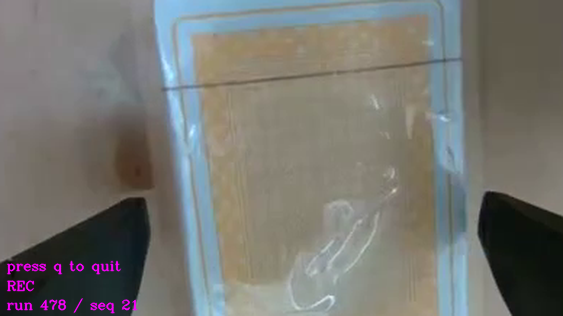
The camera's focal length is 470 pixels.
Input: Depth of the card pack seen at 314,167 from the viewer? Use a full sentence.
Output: Measured from the camera, the card pack seen at 314,167 is 10.6 centimetres away.
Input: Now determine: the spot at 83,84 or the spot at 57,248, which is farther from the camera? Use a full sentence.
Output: Between the spot at 83,84 and the spot at 57,248, the more distant from the lens is the spot at 83,84.
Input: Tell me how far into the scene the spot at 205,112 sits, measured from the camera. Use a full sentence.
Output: The range from the camera to the spot at 205,112 is 10.1 centimetres.
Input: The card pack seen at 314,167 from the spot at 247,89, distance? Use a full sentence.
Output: The estimated distance from the spot at 247,89 to the card pack seen at 314,167 is 2.3 centimetres.
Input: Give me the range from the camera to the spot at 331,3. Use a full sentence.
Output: The spot at 331,3 has a depth from the camera of 10.0 centimetres.
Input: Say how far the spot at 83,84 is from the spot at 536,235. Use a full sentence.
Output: The estimated distance from the spot at 536,235 to the spot at 83,84 is 10.9 centimetres.
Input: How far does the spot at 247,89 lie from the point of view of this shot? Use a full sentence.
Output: Relative to the camera, the spot at 247,89 sits at a depth of 10.1 centimetres.
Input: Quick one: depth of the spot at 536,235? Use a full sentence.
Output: Along the camera's viewing axis, the spot at 536,235 is 8.8 centimetres out.
